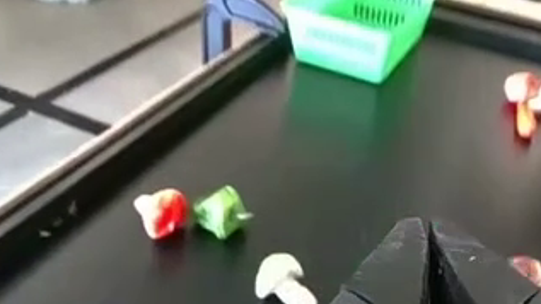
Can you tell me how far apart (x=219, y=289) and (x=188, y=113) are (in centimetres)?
17.7

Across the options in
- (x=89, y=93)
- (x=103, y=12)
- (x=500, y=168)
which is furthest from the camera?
(x=103, y=12)

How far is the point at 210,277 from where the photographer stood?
323mm

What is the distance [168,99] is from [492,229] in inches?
10.30

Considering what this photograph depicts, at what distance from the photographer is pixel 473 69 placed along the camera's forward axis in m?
0.534

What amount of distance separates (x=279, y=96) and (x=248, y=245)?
178 mm

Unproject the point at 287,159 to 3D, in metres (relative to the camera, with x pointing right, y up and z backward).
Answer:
(0.014, -0.006, -0.413)

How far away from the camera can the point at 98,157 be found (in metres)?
0.391

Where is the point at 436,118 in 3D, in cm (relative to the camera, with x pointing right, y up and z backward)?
(14.2, 2.9, -46.0)

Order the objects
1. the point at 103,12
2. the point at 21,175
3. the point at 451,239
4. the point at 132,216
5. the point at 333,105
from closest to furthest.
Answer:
the point at 451,239
the point at 132,216
the point at 333,105
the point at 21,175
the point at 103,12

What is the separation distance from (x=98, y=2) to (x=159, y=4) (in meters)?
0.286

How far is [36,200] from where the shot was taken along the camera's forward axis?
357 millimetres

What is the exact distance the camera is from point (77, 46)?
2.530m

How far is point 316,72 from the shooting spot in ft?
1.711

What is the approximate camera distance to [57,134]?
199.0 centimetres

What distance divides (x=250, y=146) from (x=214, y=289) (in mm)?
138

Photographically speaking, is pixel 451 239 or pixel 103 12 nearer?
pixel 451 239

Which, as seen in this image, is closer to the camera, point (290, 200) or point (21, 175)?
point (290, 200)

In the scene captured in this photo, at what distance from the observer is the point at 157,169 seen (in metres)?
0.403

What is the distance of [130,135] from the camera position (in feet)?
1.357

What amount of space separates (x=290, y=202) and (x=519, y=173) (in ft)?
0.585

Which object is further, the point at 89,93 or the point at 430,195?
the point at 89,93

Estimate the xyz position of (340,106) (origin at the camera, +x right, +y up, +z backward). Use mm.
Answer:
(61, 39, -474)
